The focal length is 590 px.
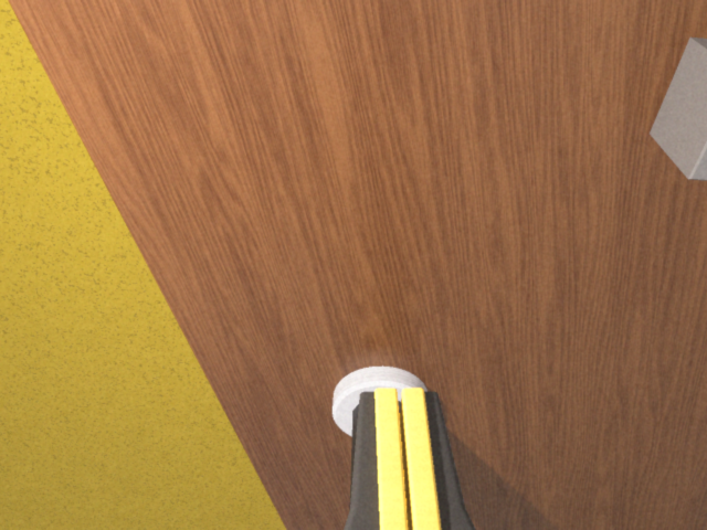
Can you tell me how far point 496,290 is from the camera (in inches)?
18.72

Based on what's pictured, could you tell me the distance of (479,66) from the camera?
36.5 cm

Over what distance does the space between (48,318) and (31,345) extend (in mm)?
126

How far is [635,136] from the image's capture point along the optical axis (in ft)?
1.283

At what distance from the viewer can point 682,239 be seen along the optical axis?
441 millimetres

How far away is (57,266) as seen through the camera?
4.676 ft

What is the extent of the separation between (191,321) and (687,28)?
1.358ft

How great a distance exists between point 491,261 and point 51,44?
33.5 centimetres

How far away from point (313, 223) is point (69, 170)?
1.021m

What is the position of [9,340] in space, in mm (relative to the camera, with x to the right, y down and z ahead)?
(-928, 204, 1587)

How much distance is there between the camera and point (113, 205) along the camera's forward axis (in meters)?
1.315

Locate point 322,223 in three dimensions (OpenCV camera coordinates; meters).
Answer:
(-0.023, -0.031, 0.439)

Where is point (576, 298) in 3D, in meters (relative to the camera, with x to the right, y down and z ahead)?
(0.180, 0.027, 0.479)

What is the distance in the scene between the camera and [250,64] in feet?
1.205

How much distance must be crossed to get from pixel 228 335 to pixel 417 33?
0.294 m

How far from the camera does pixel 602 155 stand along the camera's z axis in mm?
400

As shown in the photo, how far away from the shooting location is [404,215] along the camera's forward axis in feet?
1.422
